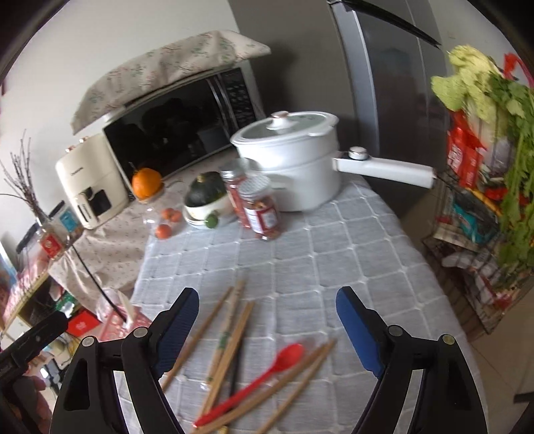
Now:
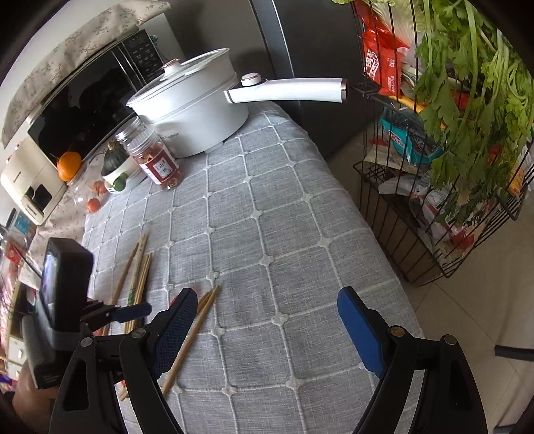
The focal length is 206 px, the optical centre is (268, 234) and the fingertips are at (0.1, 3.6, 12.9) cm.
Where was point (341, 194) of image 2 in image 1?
[427, 267]
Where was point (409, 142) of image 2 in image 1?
[475, 226]
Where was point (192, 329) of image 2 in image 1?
[305, 377]
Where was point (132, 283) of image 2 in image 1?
[226, 326]
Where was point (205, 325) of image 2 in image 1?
[319, 373]
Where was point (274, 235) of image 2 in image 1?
[381, 299]
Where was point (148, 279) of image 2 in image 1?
[248, 326]
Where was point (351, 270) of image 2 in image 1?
[437, 327]
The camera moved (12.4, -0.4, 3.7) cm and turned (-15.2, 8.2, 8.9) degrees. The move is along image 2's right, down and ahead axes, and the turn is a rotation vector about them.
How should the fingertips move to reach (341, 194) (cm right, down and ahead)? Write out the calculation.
Same point in image 1: (427, 267)
Lens distortion: too large to triangulate
Depth ≈ 25.9 cm
Right of the camera ≈ 9.7 cm
Down from the camera ≈ -5.4 cm
Offset = (right, down, depth) − fingertips = (9.7, -5.4, 25.9) − (0.1, 3.6, 12.9) = (9.6, -9.0, 13.0) cm
Between the fingers? no
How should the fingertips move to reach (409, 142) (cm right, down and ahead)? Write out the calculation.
Same point in image 1: (475, 226)
Lens distortion: too large to triangulate
Depth ≈ 21.5 cm
Right of the camera ≈ 19.4 cm
Down from the camera ≈ -12.8 cm
Offset = (right, down, depth) − fingertips = (19.4, -12.8, 21.5) − (0.1, 3.6, 12.9) = (19.3, -16.4, 8.6) cm
Between the fingers? no
